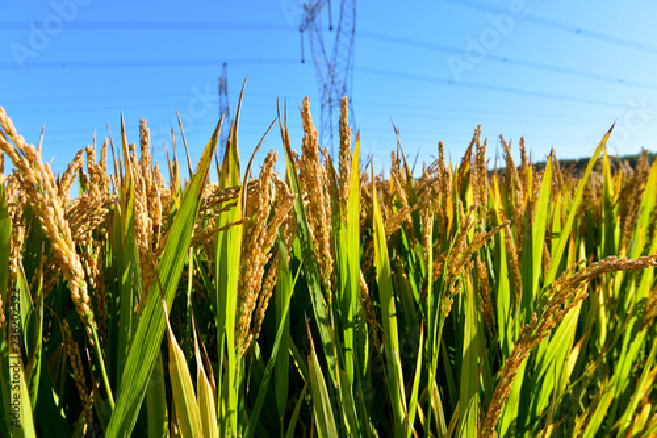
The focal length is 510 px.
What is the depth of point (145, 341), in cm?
39.6
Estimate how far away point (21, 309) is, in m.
0.45
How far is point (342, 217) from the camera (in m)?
0.55
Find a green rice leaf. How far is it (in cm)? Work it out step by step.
Position in the image: (154, 308)
Opposite edges: (117, 434), (217, 126)
Size in pixels = √((217 − 117)² + (434 − 126)²) = 324 px
True size ≈ 25.0 cm
Distance = focal length × true size ÷ size in pixels = 510 × 25.0 ÷ 324 = 39.4 cm
